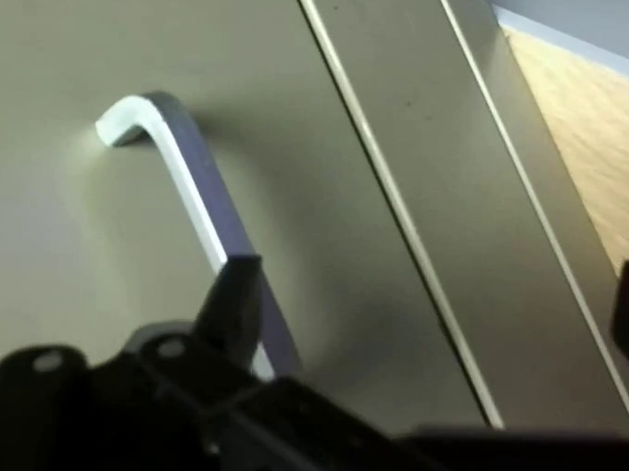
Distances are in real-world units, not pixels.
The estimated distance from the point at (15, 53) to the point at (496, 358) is 20.8 cm.
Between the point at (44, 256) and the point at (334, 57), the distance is 14.4 cm.
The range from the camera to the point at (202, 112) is 22.1 cm.
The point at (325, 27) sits 27.0 cm from the camera.
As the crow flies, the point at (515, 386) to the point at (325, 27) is 16.5 cm.
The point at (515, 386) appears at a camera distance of 28.1 cm.
